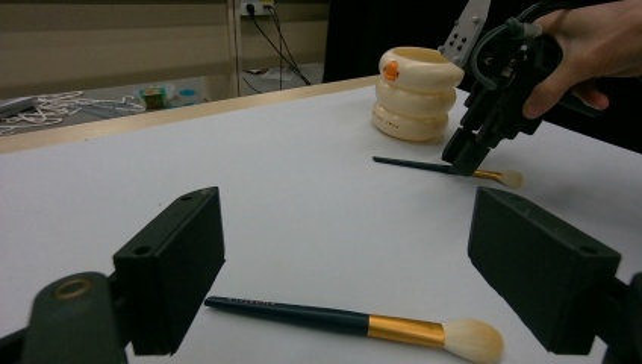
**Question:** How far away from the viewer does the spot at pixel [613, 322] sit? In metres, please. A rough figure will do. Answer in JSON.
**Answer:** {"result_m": 0.06}

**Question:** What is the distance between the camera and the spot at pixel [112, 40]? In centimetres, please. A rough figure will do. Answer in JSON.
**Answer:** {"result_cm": 134}

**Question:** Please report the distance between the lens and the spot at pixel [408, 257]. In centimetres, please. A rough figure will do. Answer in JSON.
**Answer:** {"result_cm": 26}

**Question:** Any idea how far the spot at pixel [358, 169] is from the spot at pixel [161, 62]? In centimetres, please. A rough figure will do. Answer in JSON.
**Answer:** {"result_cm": 147}

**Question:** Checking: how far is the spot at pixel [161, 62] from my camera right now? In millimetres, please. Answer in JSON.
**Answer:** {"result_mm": 1499}

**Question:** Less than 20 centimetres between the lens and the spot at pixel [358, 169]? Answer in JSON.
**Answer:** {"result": false}

